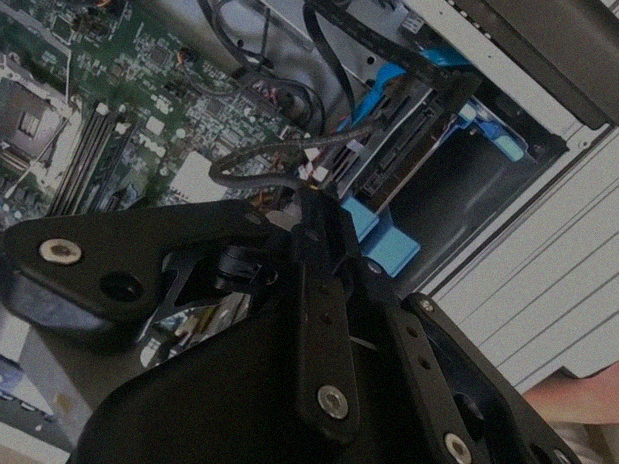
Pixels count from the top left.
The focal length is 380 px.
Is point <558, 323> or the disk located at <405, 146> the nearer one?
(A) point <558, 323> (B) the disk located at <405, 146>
(B) the disk located at <405, 146>
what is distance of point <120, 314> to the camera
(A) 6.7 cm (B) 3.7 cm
(A) 6.7 cm
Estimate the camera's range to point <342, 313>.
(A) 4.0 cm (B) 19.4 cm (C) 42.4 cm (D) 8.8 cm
(D) 8.8 cm
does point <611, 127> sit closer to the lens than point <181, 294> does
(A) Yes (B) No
(B) No
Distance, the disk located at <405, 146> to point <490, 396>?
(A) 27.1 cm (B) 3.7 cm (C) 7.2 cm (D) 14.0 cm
(D) 14.0 cm
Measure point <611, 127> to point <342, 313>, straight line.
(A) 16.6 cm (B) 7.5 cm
(A) 16.6 cm
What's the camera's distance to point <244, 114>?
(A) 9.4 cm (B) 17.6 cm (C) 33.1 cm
(C) 33.1 cm
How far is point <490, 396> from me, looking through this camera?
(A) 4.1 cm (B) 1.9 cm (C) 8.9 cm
(C) 8.9 cm
